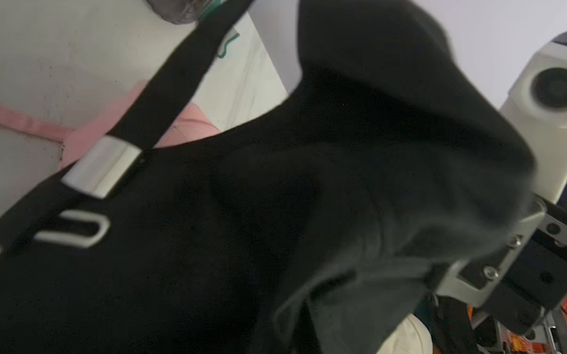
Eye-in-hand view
Question: Say whether the spot at (40, 68) sits closer to the lens than the spot at (160, 1) does. Write 1 for yes and 0 for no.
Answer: 1

Question: What's the camera depth reading for the spot at (499, 302), in mm? Number only.
Answer: 194

Question: How far into the scene is the spot at (16, 138), counting from the camera, in mm? Number only.
Answer: 302

